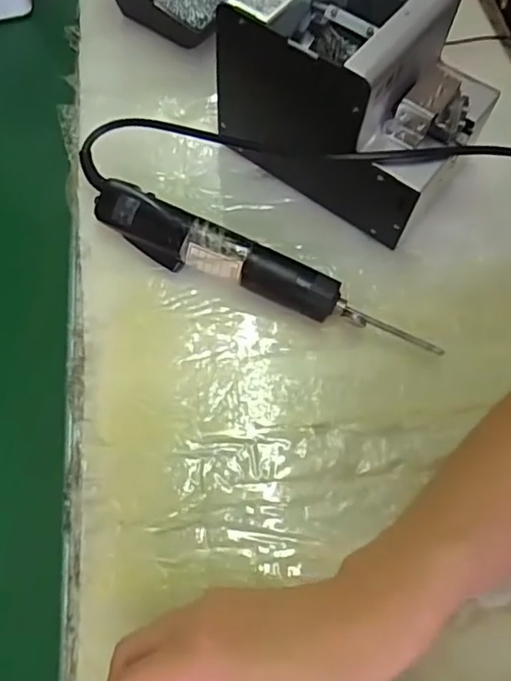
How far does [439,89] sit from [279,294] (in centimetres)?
18.5

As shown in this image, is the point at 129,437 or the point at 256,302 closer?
the point at 129,437

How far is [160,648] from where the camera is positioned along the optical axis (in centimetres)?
29.0

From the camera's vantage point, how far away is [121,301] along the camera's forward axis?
0.447 metres

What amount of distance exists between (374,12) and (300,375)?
12.13 inches

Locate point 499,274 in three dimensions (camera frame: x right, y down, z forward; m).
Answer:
(0.197, -0.054, 0.476)

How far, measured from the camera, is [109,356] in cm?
42.9

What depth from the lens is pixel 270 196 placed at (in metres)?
0.487

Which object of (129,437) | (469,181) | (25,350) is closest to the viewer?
(129,437)

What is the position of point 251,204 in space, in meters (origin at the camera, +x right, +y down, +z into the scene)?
(-0.003, -0.114, 0.484)

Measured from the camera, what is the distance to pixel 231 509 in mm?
391

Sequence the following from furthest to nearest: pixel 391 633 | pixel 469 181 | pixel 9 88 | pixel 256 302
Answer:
pixel 9 88, pixel 469 181, pixel 256 302, pixel 391 633

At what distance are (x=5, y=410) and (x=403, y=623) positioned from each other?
0.602m

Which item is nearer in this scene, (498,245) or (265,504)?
(265,504)

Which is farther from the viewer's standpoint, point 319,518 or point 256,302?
point 256,302

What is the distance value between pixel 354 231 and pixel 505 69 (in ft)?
0.838

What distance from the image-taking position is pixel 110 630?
1.187 feet

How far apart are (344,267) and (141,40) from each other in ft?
1.046

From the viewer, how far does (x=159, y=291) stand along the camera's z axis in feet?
1.473

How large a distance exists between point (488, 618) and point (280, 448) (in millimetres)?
156

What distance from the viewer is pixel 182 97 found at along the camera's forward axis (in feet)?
1.734

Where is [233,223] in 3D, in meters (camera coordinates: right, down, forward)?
(-0.018, -0.098, 0.485)

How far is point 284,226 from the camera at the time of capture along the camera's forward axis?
1.563ft
